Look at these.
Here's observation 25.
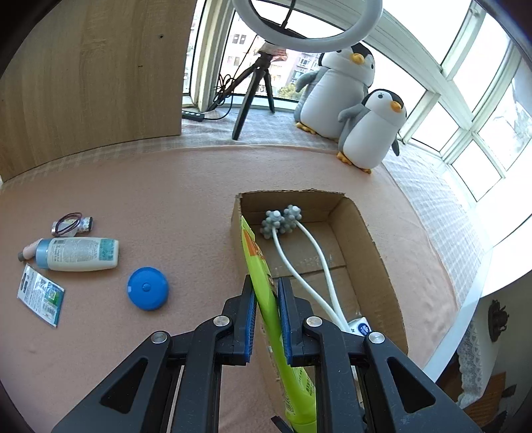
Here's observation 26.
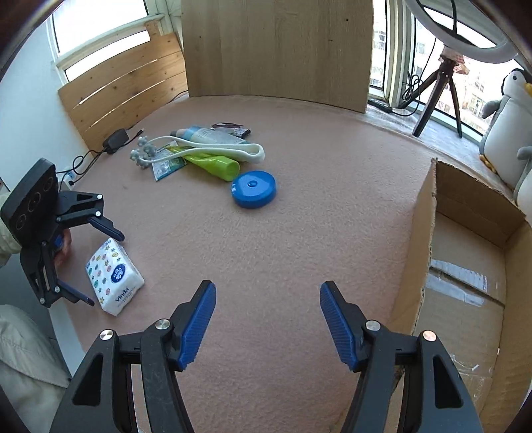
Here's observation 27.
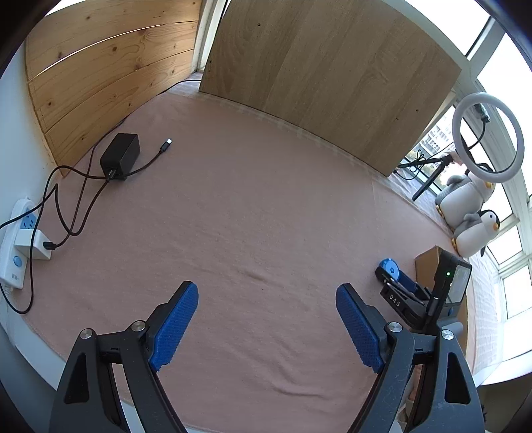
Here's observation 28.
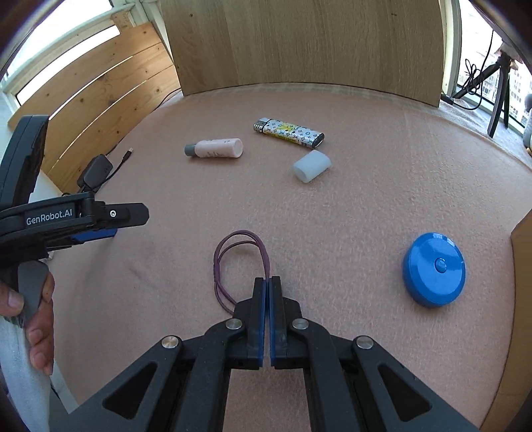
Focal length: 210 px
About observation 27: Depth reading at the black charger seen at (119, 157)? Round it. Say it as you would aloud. Twenty-one centimetres.
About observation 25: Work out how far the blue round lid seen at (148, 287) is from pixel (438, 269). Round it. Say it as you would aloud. Fifty-seven centimetres.
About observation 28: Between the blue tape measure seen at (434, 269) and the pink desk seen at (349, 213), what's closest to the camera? The blue tape measure.
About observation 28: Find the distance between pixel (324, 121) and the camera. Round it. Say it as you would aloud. Twenty-one centimetres.
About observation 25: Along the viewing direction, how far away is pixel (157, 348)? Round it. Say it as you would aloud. Six centimetres.
